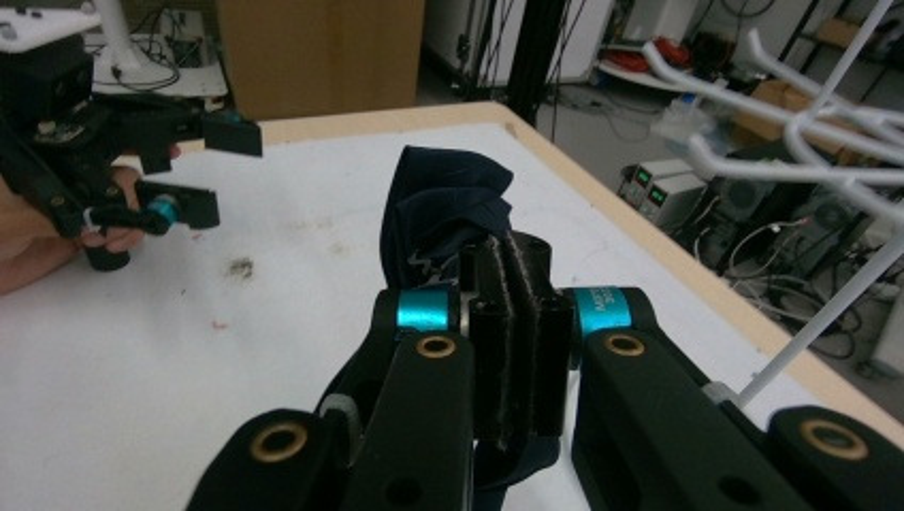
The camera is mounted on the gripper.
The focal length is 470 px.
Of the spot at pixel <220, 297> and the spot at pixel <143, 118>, the spot at pixel <143, 118> is higher.
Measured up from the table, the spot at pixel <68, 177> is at 0.099 metres.
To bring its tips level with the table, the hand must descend 0.178 metres.
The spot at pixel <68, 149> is 0.108 metres above the table.
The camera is 0.254 metres above the table.
